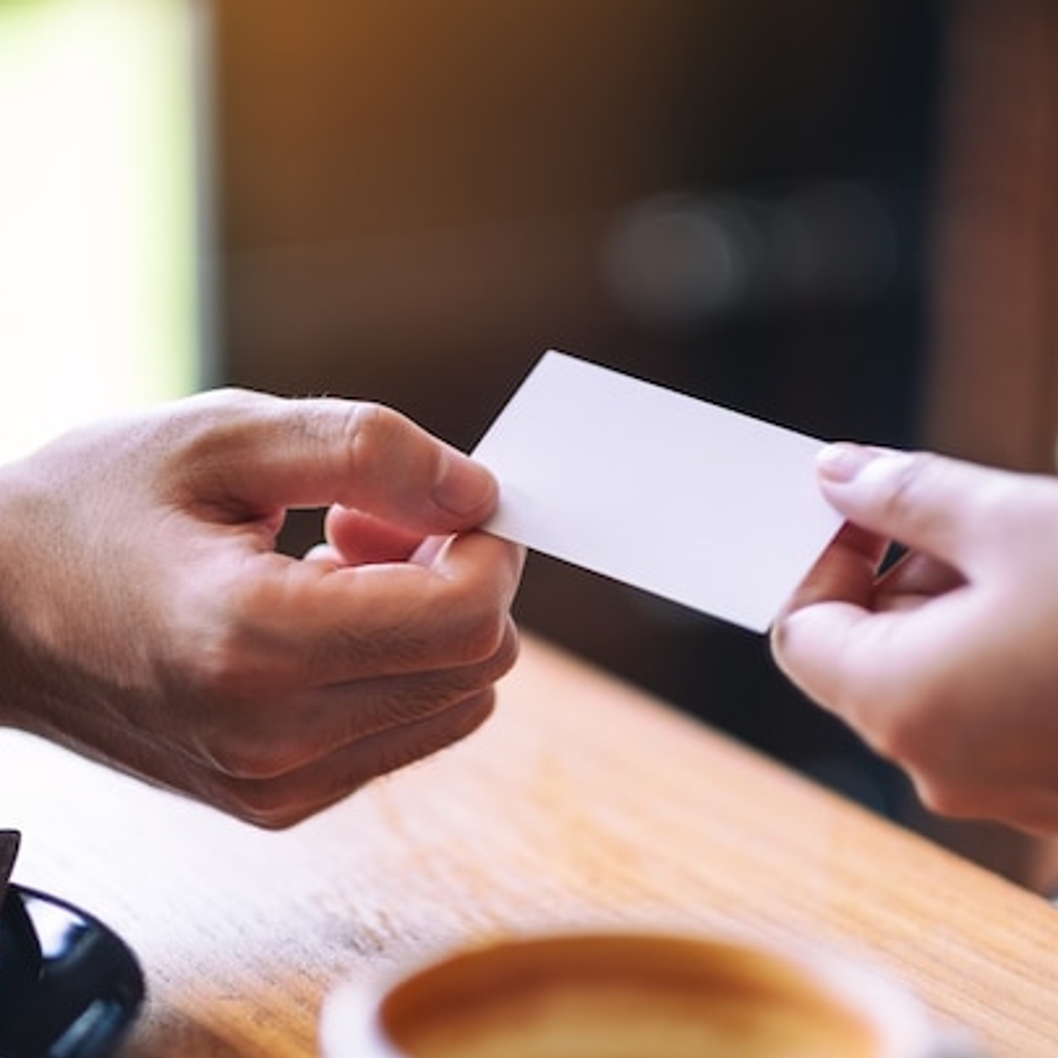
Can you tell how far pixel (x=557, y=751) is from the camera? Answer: 86.6 centimetres
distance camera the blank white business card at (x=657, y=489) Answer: 74.0 centimetres
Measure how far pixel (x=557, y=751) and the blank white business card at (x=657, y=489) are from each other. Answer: 14.5 centimetres
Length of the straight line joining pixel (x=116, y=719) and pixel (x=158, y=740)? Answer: 1.2 centimetres
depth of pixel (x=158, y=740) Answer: 73.5 centimetres
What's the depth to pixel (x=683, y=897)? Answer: 78.1 centimetres
